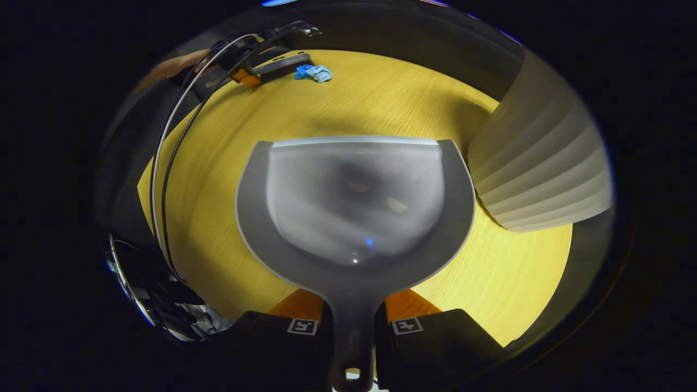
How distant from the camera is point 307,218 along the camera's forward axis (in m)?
0.156

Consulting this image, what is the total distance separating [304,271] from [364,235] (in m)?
0.062

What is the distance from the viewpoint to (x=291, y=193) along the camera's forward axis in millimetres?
162

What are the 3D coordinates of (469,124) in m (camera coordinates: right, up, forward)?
(0.199, 0.142, 0.214)

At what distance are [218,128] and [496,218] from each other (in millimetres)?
462

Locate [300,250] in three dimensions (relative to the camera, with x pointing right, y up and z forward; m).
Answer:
(-0.044, -0.050, 0.145)

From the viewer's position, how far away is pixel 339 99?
0.228 m

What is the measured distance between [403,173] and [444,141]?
63 mm

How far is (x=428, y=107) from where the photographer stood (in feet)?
0.732

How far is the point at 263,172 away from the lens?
158 mm

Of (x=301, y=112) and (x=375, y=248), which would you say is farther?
(x=301, y=112)

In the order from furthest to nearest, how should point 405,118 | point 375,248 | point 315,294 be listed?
1. point 405,118
2. point 375,248
3. point 315,294

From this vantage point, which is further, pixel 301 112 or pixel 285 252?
pixel 301 112

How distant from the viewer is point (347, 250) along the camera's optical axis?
0.479 feet

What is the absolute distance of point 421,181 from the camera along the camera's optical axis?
15.7cm

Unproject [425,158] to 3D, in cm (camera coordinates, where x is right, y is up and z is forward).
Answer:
(7.6, 4.7, 15.9)

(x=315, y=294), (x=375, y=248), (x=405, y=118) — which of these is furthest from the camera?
(x=405, y=118)

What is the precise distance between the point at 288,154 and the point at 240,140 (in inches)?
4.79

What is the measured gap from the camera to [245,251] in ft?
0.544

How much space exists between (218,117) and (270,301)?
0.378 metres

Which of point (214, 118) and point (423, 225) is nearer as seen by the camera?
point (423, 225)

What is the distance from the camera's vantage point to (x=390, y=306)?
8.4 cm

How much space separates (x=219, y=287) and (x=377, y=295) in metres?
0.201
